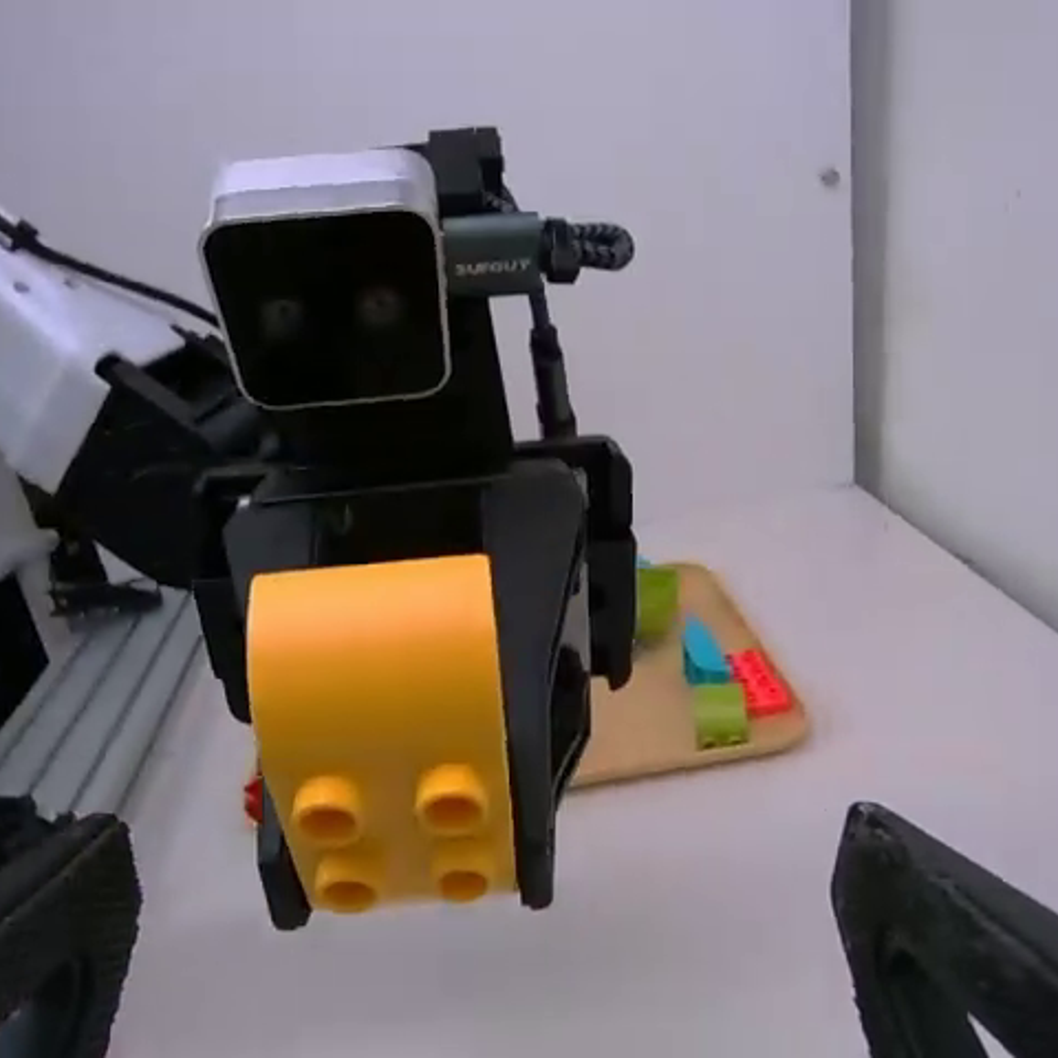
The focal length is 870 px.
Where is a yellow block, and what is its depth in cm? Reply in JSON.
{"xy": [373, 660], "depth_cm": 10.7}
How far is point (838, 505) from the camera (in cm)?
86.7
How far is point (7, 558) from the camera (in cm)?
103.0
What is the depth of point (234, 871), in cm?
53.3
